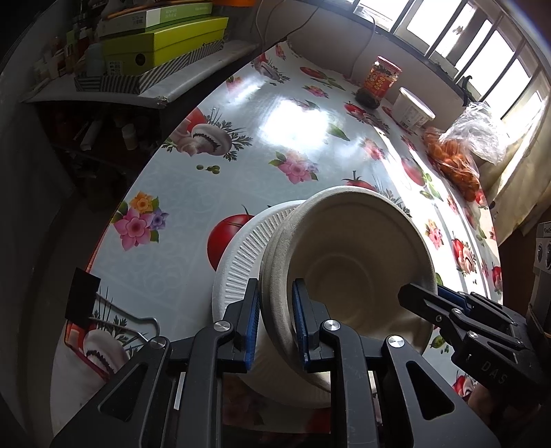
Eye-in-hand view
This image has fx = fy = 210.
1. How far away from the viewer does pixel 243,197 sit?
0.204 m
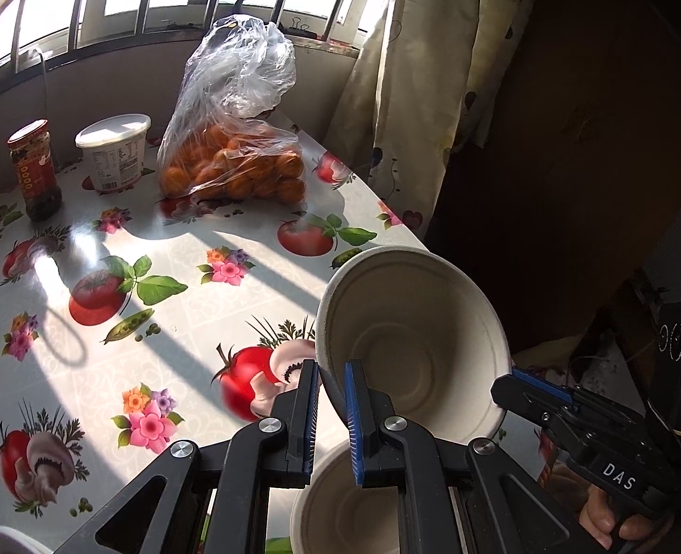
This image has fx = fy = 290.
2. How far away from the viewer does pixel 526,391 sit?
0.127 m
